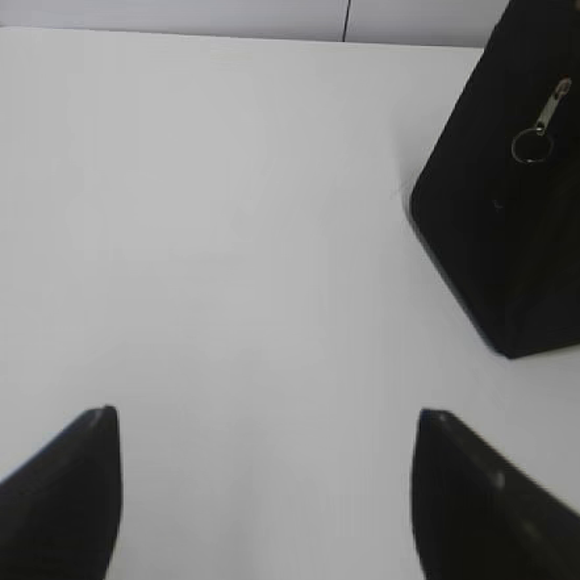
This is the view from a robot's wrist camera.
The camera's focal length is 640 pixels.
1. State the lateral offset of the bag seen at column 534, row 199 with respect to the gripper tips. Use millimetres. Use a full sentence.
Measured sideways from the fingers, the position of the bag seen at column 534, row 199 is 150 millimetres to the right.
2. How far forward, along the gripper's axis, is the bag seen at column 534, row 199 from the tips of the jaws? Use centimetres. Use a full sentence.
Counting only the direction the gripper points, the bag seen at column 534, row 199 is ahead of the jaw tips by 25 centimetres.
